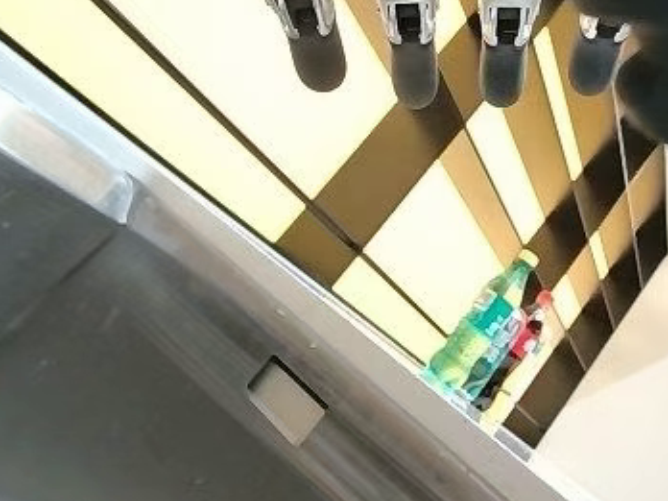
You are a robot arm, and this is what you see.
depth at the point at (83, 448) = 36.7 cm
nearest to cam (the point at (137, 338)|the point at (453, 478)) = the point at (453, 478)
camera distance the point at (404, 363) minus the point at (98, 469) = -8.1 cm
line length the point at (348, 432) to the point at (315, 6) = 20.6 cm
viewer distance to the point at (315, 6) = 14.1 cm
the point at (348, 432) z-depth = 29.0 cm
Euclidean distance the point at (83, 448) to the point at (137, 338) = 6.3 cm
